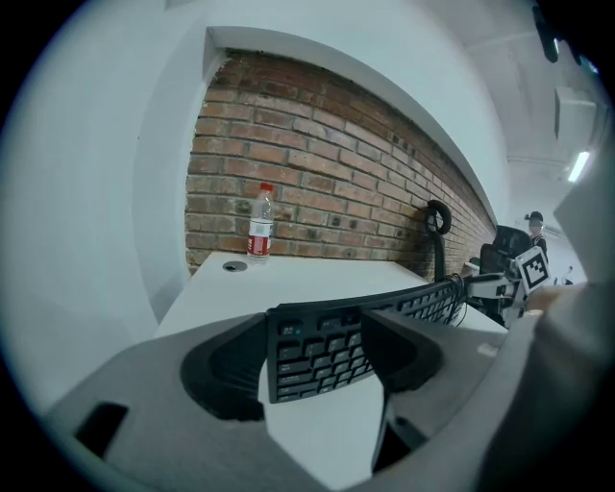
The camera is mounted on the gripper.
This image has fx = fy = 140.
1. What's nearer the camera in this picture, the point at <226, 154> or the point at <381, 137>?
That would be the point at <226, 154>.
2. the camera and the point at <384, 136> more than 30 in apart?
no
3. Which sits in front relative to the camera, the point at <392, 210> or the point at <274, 205>?
It's the point at <274, 205>.
4. Report the depth value at the point at <278, 190>.
Estimated at 17.0 in.
5. Need depth of the point at <330, 258> from the camera.
22.2 in, roughly.
6. What's the straight distance from the point at <330, 258> over to the point at <278, 190>?
I get 12.4 in.
